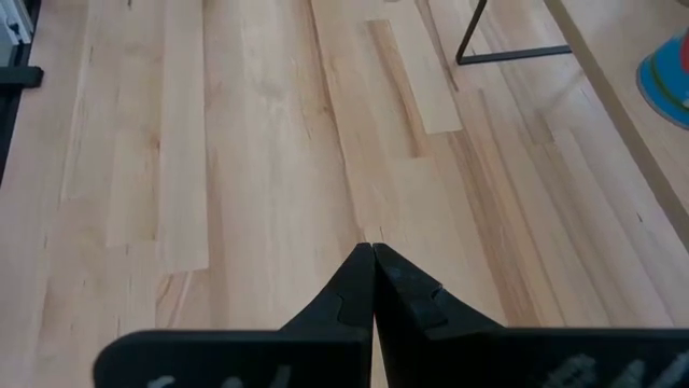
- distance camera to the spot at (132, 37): 41.7 centimeters
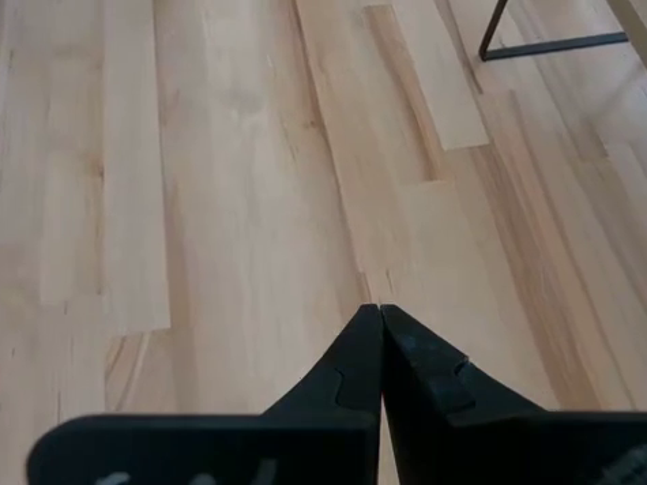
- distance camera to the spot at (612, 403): 28.9 centimeters
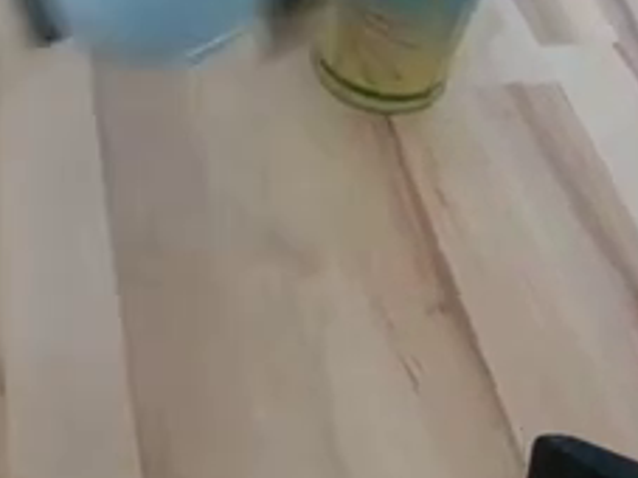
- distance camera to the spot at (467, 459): 34.0 centimeters
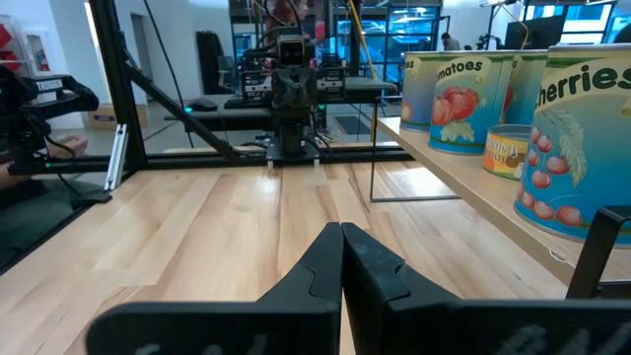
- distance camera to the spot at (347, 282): 8.9 centimeters
